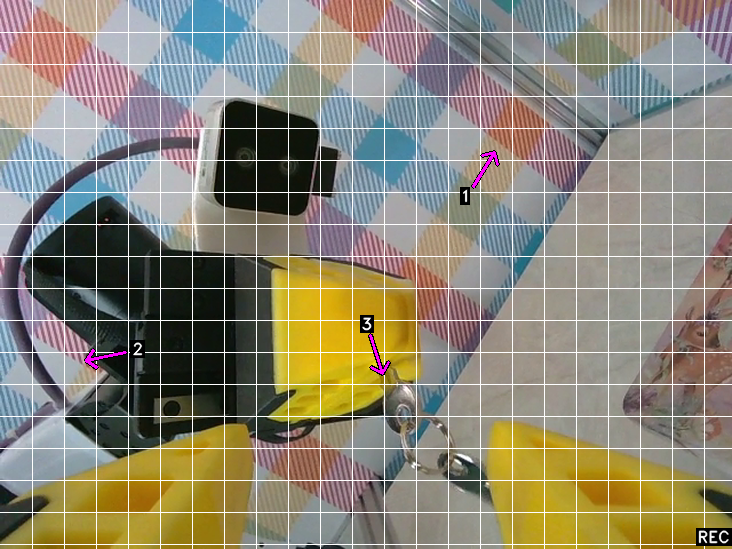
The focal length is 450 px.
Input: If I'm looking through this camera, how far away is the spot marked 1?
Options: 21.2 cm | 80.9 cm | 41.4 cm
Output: 80.9 cm
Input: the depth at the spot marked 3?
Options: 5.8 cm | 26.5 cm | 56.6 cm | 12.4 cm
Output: 12.4 cm
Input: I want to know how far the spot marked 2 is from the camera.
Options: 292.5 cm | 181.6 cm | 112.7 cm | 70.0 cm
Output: 70.0 cm
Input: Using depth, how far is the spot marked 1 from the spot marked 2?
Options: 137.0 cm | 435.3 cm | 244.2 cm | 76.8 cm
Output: 76.8 cm
